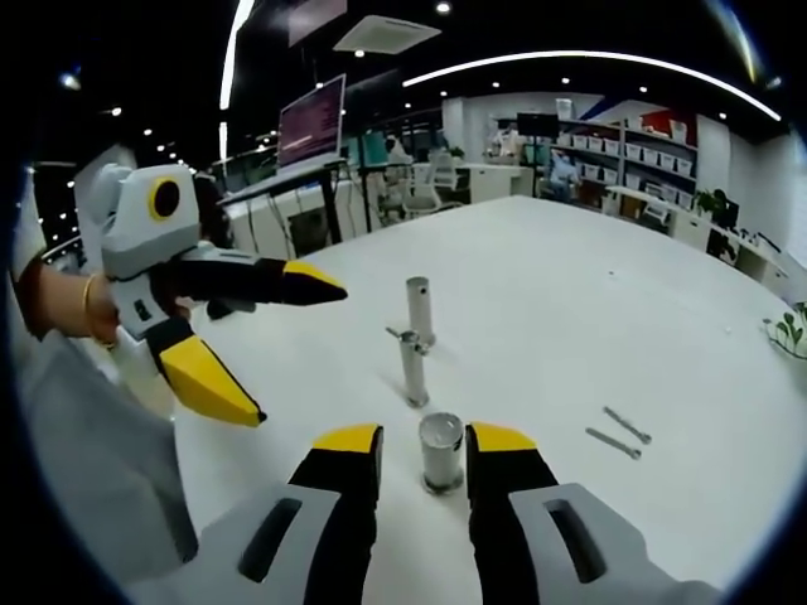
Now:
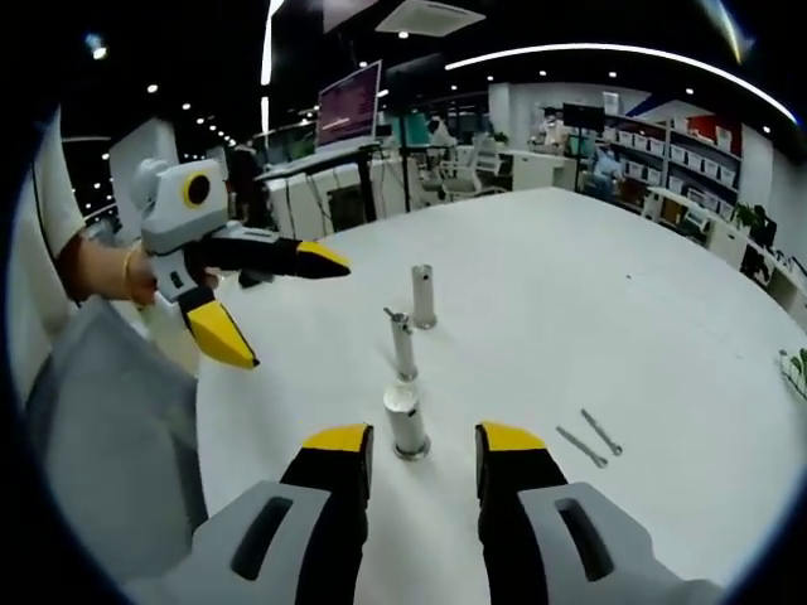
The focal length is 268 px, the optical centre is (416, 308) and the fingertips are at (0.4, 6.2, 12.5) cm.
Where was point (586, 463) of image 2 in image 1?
[621, 457]
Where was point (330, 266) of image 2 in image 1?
[323, 289]
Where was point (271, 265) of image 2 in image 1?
[252, 291]
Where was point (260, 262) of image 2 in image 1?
[239, 289]
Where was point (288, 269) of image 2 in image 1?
[272, 295]
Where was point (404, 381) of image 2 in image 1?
[414, 408]
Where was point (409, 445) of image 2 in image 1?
[441, 479]
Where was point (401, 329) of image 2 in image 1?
[413, 350]
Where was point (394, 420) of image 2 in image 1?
[428, 454]
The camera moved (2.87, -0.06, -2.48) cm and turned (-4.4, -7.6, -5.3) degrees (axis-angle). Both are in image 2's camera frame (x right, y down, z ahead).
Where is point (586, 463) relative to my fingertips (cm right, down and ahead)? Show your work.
In image 1: (621, 457)
Lens distortion: too large to triangulate
Estimated depth ≈ 13.9 cm
Right of the camera ≈ 12.2 cm
Down from the camera ≈ 11.2 cm
From the fingertips = (right, down, depth) − fingertips = (12.2, 11.2, 13.9) − (0.4, 6.2, 12.5) = (11.8, 5.0, 1.4) cm
If I closed now, would that point be between the fingertips? no
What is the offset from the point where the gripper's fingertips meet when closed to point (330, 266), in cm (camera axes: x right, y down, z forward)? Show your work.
In image 1: (323, 289)
Lens distortion: small
Corrected for the turn = (323, 289) rotated by (4.4, 7.6, 5.3) degrees = (364, 263)
Disparity in x = 364 − 330 = 34 px
Pixels from centre = 364 − 416 = -52 px
Depth = (focal length × move right − pixels from centre × move ahead) / disparity = (268 × 2.87 − (-52) × (-2.48)) / 34 = (769.16 − 128.96) / 34 = 640.2 / 34 = 18.8 cm
Right of the camera ≈ -6.3 cm
Down from the camera ≈ -3.1 cm
From the fingertips = (right, down, depth) − fingertips = (-6.3, -3.1, 18.8) − (0.4, 6.2, 12.5) = (-6.7, -9.3, 6.3) cm
If I closed now, would that point be between the fingertips? no
